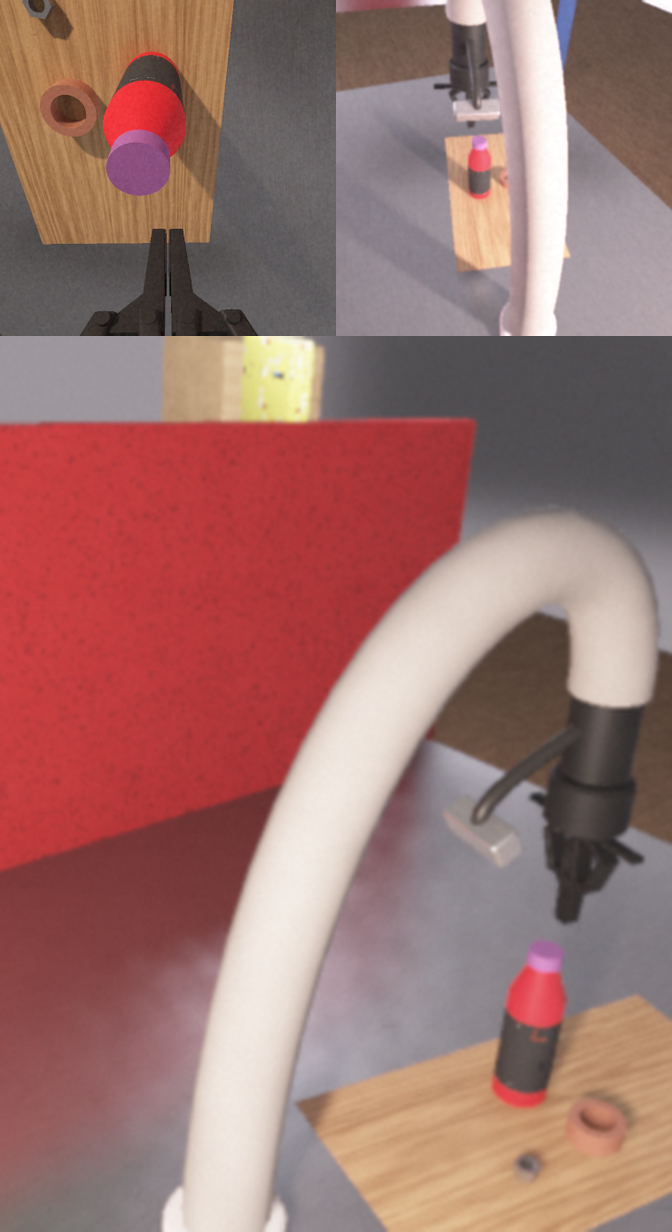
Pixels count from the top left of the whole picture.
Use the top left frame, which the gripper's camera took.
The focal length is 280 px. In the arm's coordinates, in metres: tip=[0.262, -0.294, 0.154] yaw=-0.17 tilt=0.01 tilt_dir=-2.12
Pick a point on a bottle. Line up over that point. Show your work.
Bottle: pixel (145, 120)
Where the gripper would land: (167, 110)
Offset right in the image ~ -0.011 m
Offset up in the image ~ 0.045 m (as if seen from straight overhead; perspective puts the point's pixel below the landing spot)
Image right, in the arm's axes = (cos(yaw), sin(yaw)) = (cos(-0.17), sin(-0.17)) = (0.986, -0.169)
Image up, in the arm's axes = (-sin(yaw), cos(yaw)) = (0.169, 0.986)
Move = offset right * image right + offset up * image up = -0.011 * (0.986, -0.169) + 0.045 * (0.169, 0.986) = (-0.003, 0.046) m
New position = tip + move = (0.262, -0.294) + (-0.003, 0.046) = (0.259, -0.248) m
Distance to move = sqrt((-0.003)**2 + 0.046**2) = 0.046 m
Already lined up (within 0.02 m)? 0.046 >= 0.02, so no
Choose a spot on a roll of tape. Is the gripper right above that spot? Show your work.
Roll of tape: pixel (59, 118)
Where the gripper would land: (167, 110)
Offset right in the image ~ -0.102 m
Offset up in the image ~ -0.003 m
Image right, in the arm's axes = (cos(yaw), sin(yaw)) = (cos(-0.17), sin(-0.17)) = (0.986, -0.169)
Image up, in the arm's axes = (-sin(yaw), cos(yaw)) = (0.169, 0.986)
Move = offset right * image right + offset up * image up = -0.102 * (0.986, -0.169) + (-0.003) * (0.169, 0.986) = (-0.101, 0.014) m
New position = tip + move = (0.262, -0.294) + (-0.101, 0.014) = (0.161, -0.280) m
Distance to move = sqrt((-0.101)**2 + 0.014**2) = 0.102 m
Lined up (within 0.02 m)? 0.102 >= 0.02, so no
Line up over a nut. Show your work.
Nut: pixel (34, 11)
Where the gripper would land: (167, 110)
Offset right in the image ~ -0.104 m
Offset up in the image ~ 0.087 m
Image right, in the arm's axes = (cos(yaw), sin(yaw)) = (cos(-0.17), sin(-0.17)) = (0.986, -0.169)
Image up, in the arm's axes = (-sin(yaw), cos(yaw)) = (0.169, 0.986)
Move = offset right * image right + offset up * image up = -0.104 * (0.986, -0.169) + 0.087 * (0.169, 0.986) = (-0.088, 0.103) m
New position = tip + move = (0.262, -0.294) + (-0.088, 0.103) = (0.174, -0.191) m
Distance to move = sqrt((-0.088)**2 + 0.103**2) = 0.135 m
Already lined up (within 0.02 m)? 0.135 >= 0.02, so no
